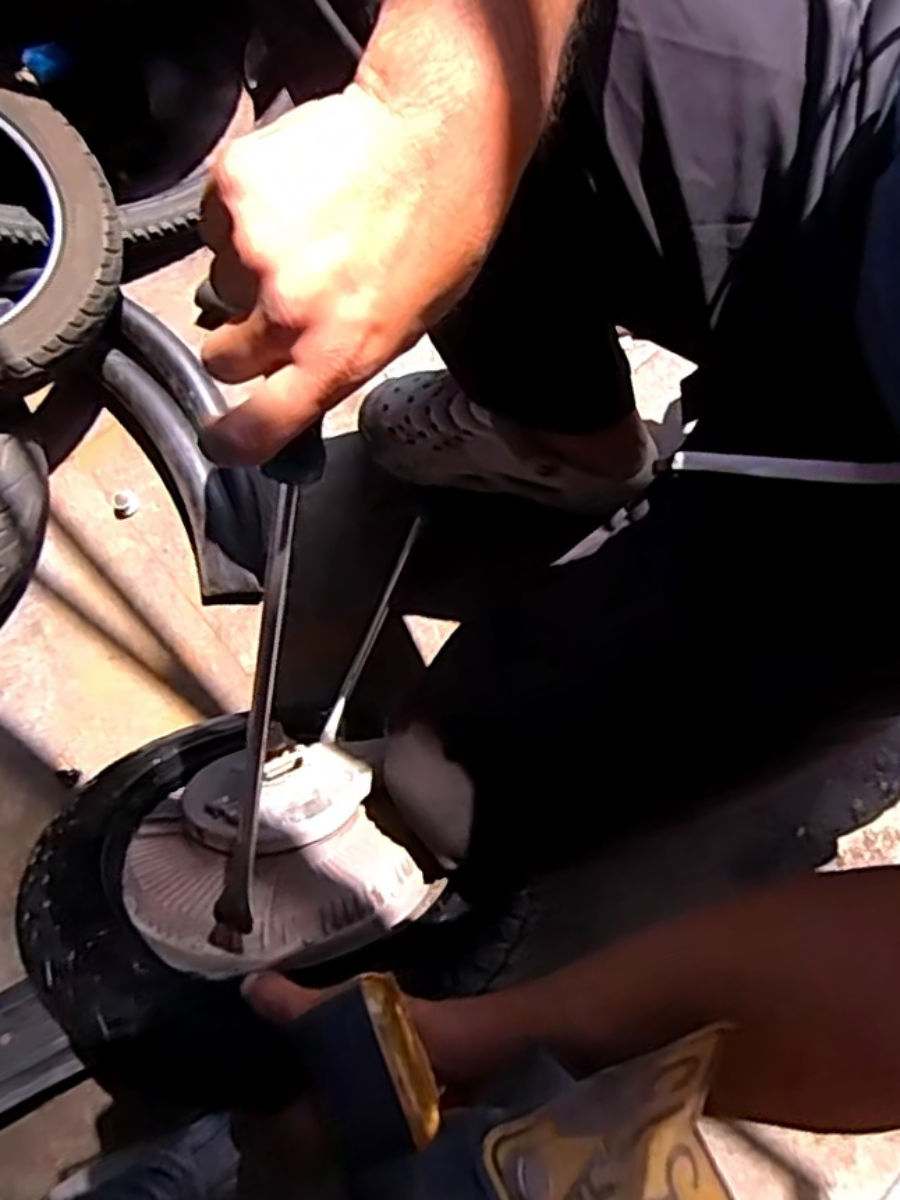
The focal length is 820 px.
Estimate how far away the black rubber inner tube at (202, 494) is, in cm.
81.5
